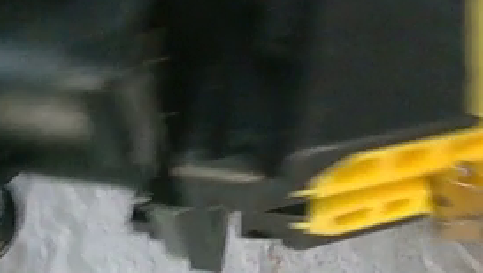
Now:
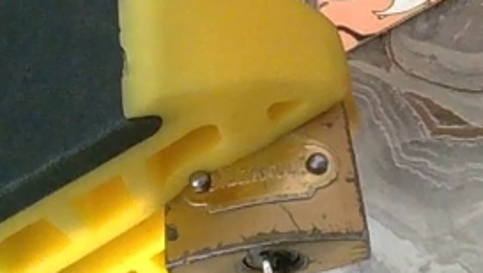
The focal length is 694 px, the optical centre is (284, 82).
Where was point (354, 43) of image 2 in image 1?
out of view
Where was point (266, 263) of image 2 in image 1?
moved
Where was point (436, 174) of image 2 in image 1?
out of view
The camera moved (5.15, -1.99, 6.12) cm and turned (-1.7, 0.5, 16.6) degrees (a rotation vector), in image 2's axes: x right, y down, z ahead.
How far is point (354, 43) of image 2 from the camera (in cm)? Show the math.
In image 1: out of view, so can't triangulate
Depth by eye ≈ 19.1 cm
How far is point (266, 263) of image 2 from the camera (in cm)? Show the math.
In image 1: it moved, so can't triangulate
Depth by eye ≈ 9.5 cm
